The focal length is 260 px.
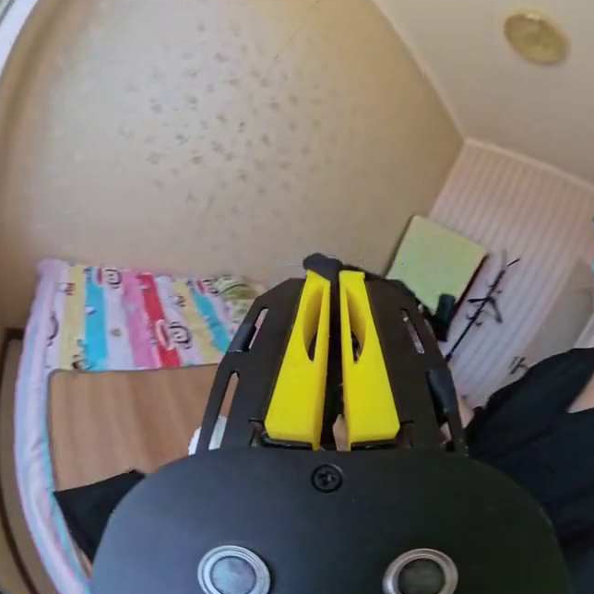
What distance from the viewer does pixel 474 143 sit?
2315mm

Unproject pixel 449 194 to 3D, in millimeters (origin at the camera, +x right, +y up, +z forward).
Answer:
(1852, 1255, 2663)

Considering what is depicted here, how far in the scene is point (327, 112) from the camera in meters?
1.656

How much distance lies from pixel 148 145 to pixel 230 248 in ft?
3.142

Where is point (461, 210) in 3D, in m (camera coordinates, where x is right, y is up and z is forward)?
(1.930, 1.008, 2.556)

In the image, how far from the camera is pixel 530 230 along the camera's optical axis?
1.927 metres

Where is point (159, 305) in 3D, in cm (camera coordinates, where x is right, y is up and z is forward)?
(-86.8, -6.6, 153.5)

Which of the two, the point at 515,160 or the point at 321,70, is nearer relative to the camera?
the point at 321,70

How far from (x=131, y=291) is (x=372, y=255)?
243.2cm

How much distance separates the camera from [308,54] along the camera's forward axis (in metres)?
1.296

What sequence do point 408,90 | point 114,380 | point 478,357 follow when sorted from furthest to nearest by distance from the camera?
point 478,357, point 408,90, point 114,380

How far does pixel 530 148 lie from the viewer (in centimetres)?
166.7

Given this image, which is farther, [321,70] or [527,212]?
[527,212]

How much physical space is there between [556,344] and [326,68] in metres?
3.079

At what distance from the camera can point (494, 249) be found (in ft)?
7.413

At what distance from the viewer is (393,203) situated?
2.577m

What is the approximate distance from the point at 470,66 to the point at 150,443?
10.269 ft

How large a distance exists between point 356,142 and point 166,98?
5.005 ft

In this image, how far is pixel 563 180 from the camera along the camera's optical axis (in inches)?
61.47

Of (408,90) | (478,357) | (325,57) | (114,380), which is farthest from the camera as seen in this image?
(478,357)

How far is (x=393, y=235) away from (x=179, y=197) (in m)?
2.361

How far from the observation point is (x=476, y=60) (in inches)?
45.66

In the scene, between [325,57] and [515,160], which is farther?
[515,160]
